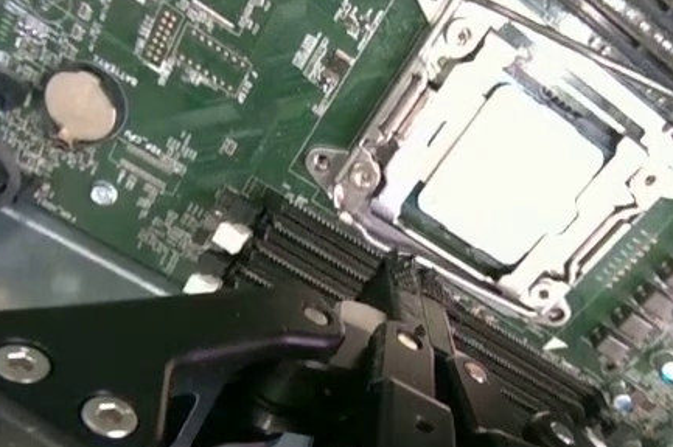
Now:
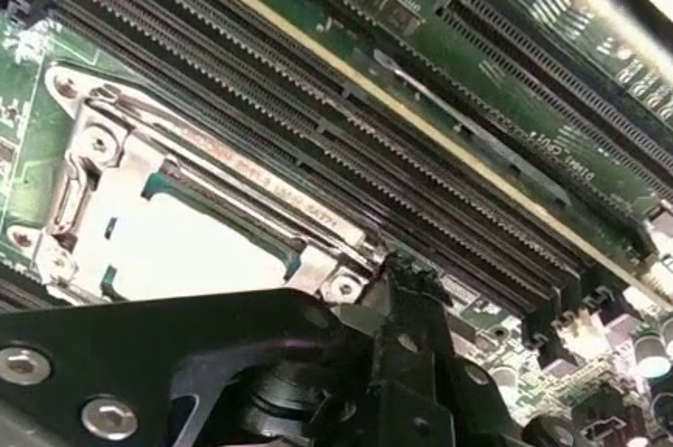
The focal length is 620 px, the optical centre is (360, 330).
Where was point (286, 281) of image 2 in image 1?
[597, 174]
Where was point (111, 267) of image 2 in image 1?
[420, 181]
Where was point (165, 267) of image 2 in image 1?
[482, 172]
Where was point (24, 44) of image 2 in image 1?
out of view
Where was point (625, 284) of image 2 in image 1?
out of view
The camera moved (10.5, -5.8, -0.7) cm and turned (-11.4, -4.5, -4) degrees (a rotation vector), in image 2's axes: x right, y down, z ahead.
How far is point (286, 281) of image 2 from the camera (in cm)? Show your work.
In image 1: (597, 174)
Lens distortion: small
Corrected for the turn = (597, 174) rotated by (11.4, 4.5, 4) degrees = (691, 47)
Shift in x = 691 - 286 = 405 px
Pixels from centre = 691 - 360 = 331 px
Depth = (focal length * move right - pixels from centre * move ahead) / shift = (620 * 10.5 - 331 * (-0.7)) / 405 = (6510 - (-231.7)) / 405 = 6741.7 / 405 = 16.6 cm
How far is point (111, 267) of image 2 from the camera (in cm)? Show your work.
In image 1: (420, 181)
Lens distortion: small
Corrected for the turn = (420, 181) rotated by (11.4, 4.5, 4) degrees = (492, 46)
Shift in x = 492 - 111 = 381 px
Pixels from centre = 492 - 360 = 132 px
Depth = (focal length * move right - pixels from centre * move ahead) / shift = (620 * 10.5 - 132 * (-0.7)) / 381 = (6510 - (-92.4)) / 381 = 6602.4 / 381 = 17.3 cm
